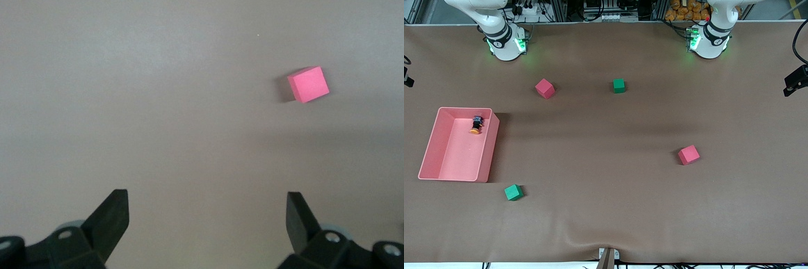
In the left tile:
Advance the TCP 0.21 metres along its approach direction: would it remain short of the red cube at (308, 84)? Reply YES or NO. YES
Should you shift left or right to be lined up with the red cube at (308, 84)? Right
